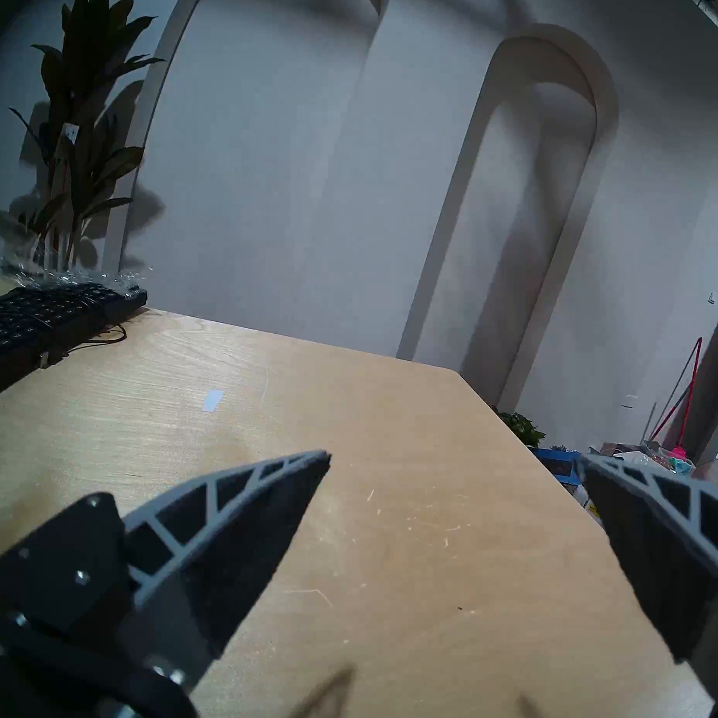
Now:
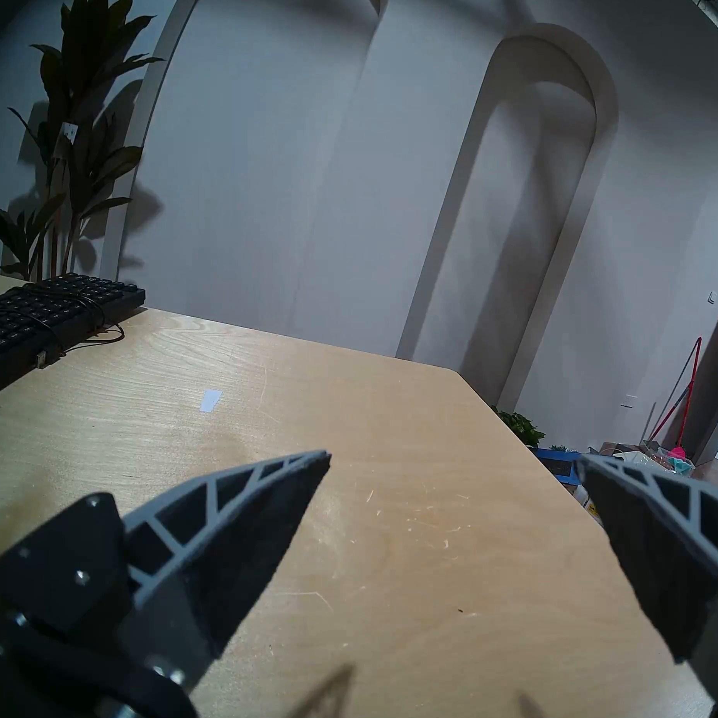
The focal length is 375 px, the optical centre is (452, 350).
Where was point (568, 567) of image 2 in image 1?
[567, 567]
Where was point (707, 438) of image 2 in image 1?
[707, 439]
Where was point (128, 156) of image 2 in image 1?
[129, 157]
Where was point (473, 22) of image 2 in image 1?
[473, 23]
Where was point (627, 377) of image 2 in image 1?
[628, 377]
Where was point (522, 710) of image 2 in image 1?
[520, 709]
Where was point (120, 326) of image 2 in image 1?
[122, 327]
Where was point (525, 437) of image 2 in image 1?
[525, 437]
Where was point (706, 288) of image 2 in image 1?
[706, 289]
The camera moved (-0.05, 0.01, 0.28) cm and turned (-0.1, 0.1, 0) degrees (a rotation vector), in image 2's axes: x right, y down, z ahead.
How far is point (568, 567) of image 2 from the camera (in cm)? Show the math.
Same point in image 1: (567, 567)
Lens distortion: too large to triangulate
Depth by eye ≈ 28.7 cm
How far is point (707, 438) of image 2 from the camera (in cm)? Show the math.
Same point in image 1: (707, 439)
Lens distortion: too large to triangulate
Depth by eye ≈ 298.5 cm
